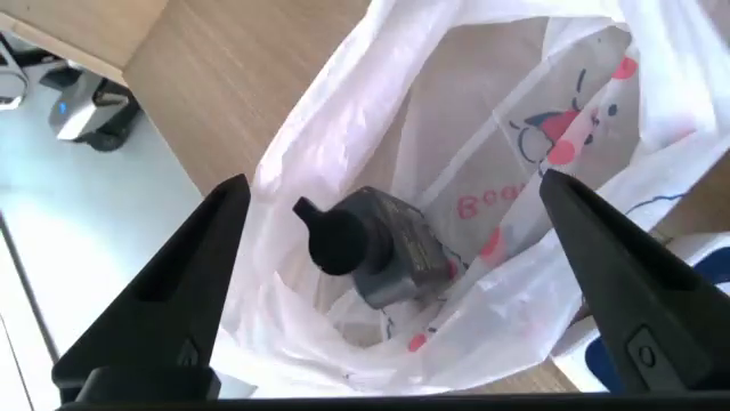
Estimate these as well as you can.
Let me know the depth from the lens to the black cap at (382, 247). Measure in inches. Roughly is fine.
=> I'd say 7 in.
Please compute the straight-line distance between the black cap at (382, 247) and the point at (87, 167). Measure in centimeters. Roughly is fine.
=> Looks like 207 cm.
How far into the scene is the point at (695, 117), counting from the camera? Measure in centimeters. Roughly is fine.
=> Its depth is about 17 cm.
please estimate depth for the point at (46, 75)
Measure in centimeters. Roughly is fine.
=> 160 cm.
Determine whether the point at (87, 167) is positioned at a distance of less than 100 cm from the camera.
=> no
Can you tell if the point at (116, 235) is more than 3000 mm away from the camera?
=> no
